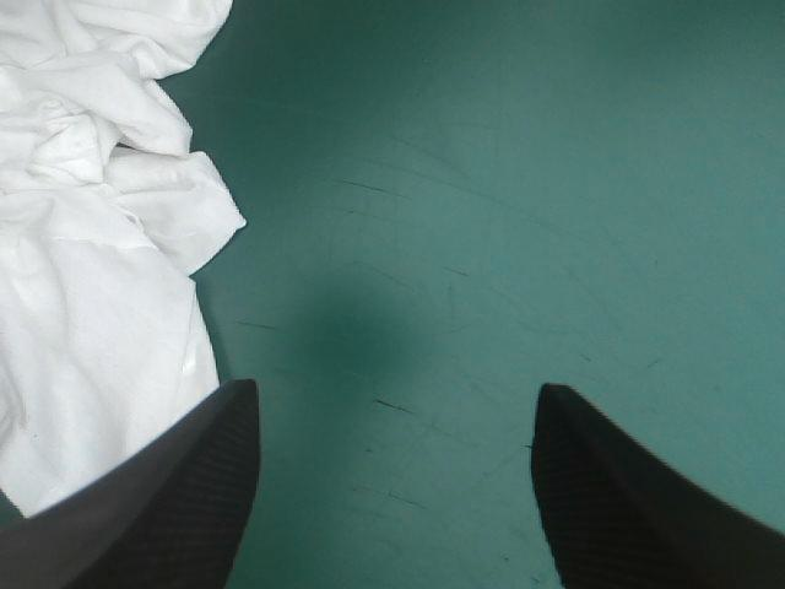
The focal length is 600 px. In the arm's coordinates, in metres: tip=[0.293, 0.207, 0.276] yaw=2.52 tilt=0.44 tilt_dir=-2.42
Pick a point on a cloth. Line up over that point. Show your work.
Cloth: at (113, 214)
Spot straight below the gripper: (352, 350)
Error right in the picture ≈ -0.113 m
Error up in the picture ≈ 0.063 m
Picture right, in the arm's axes = (cos(yaw), sin(yaw)) = (cos(2.52), sin(2.52)) = (-0.813, 0.582)
Picture up, in the arm's axes = (-sin(yaw), cos(yaw)) = (-0.582, -0.813)
Move = error right × picture right + error up × picture up = -0.113 × (-0.813, 0.582) + 0.063 × (-0.582, -0.813) = (0.055, -0.117) m
Target = tip + move = (0.293, 0.207) + (0.055, -0.117) = (0.348, 0.090) m
Distance to move = √(0.055² + (-0.117)²) = 0.129 m
Lined up to begin with (within 0.02 m)? 0.129 ≥ 0.02, so no
